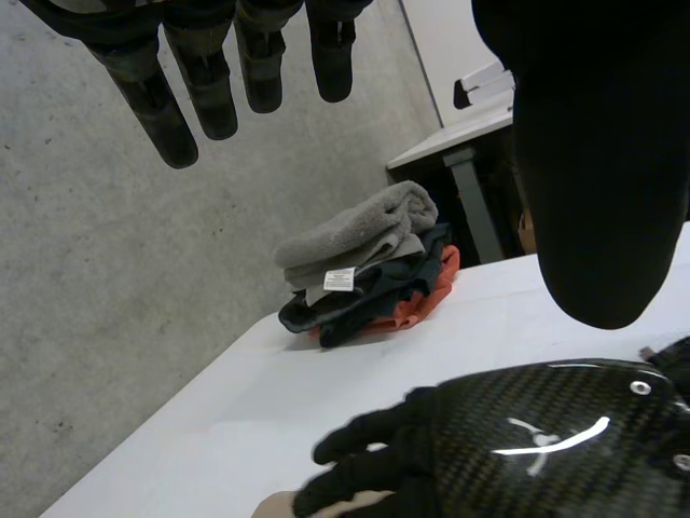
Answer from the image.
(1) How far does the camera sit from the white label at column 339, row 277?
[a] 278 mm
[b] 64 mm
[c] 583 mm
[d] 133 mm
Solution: c
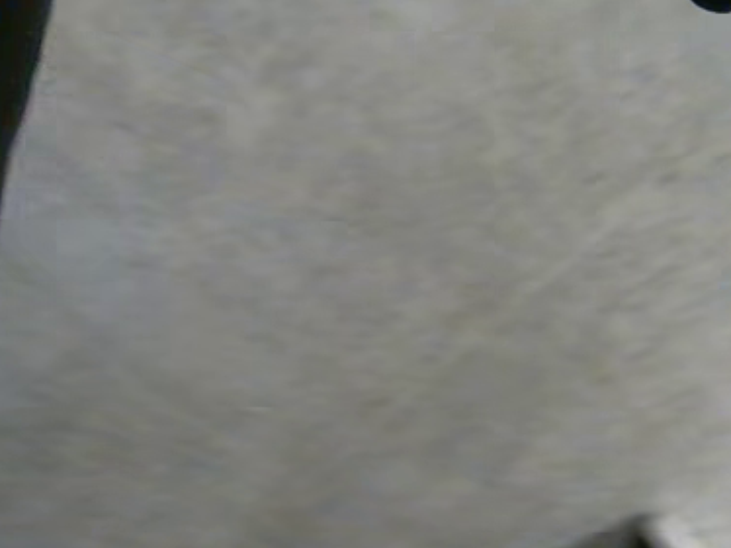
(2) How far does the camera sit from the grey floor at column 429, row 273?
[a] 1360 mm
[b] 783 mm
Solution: b
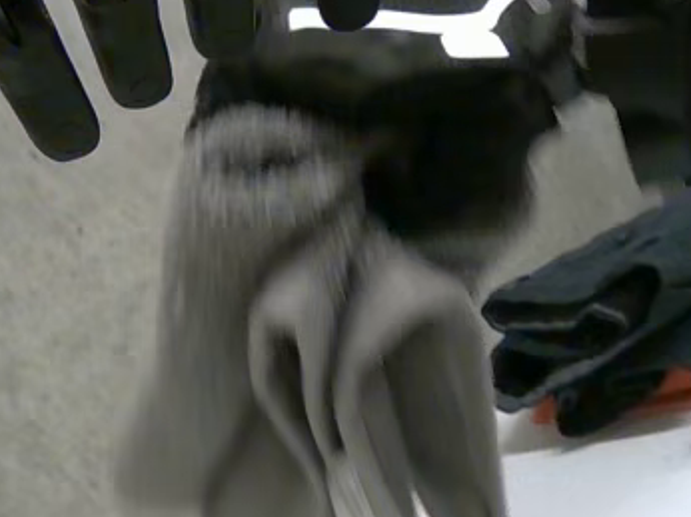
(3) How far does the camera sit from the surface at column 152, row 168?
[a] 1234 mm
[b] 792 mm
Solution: b
